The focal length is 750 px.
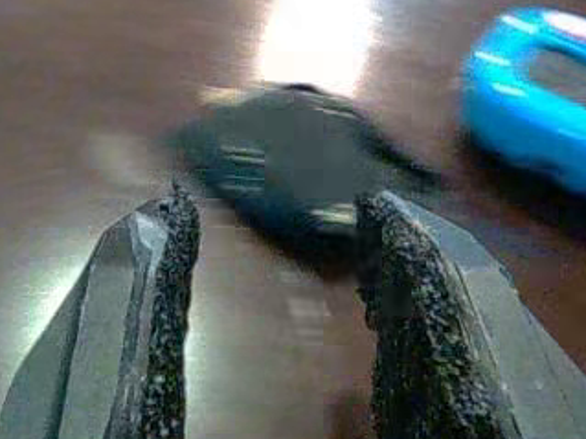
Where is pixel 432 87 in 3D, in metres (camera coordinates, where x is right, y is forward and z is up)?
(0.038, 0.206, 0.036)

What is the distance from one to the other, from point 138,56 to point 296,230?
74mm

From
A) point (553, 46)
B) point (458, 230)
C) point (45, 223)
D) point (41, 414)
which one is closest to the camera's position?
point (41, 414)

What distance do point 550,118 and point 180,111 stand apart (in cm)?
8.2

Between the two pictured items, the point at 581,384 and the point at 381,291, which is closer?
the point at 581,384

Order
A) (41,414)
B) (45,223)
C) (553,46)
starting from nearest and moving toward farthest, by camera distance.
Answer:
(41,414), (45,223), (553,46)

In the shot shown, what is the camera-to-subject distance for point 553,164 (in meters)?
0.17

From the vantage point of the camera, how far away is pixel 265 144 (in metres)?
0.16

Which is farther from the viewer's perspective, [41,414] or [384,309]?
[384,309]

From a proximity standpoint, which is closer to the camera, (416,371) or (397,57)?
(416,371)

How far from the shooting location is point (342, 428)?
121 mm

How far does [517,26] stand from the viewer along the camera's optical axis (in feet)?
0.61

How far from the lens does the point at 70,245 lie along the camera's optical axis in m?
0.14

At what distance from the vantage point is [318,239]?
0.492ft

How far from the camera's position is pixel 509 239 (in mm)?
166

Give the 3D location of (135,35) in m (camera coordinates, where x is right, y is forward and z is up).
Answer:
(-0.043, 0.198, 0.050)

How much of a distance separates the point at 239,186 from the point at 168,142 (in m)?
0.03

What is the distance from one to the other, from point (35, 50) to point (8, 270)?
0.253ft

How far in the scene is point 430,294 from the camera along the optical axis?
0.09 m

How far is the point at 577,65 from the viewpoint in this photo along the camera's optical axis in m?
0.18

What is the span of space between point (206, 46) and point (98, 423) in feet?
0.48

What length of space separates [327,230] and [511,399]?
7.4cm

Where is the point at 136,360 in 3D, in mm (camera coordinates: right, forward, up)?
(-16, 76, -14)
